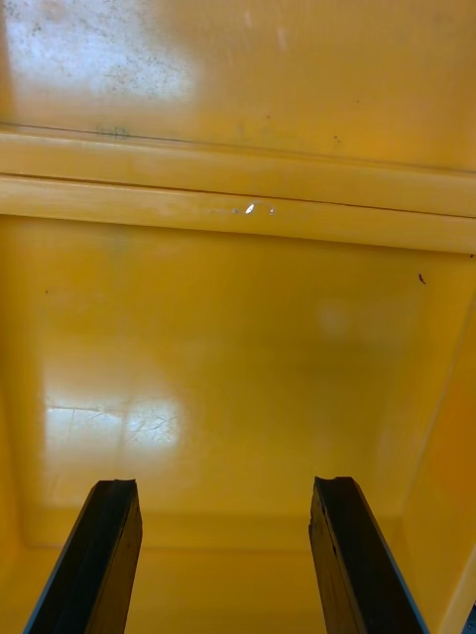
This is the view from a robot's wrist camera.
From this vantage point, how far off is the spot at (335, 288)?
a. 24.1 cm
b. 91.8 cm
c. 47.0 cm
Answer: a
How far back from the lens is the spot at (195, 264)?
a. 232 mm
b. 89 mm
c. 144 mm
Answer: a
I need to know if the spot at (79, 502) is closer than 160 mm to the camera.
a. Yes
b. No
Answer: b
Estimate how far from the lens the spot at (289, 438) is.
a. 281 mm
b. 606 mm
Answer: a
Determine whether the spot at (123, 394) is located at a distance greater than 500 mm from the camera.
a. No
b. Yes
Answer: a
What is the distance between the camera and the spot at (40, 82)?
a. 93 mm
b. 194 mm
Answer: b
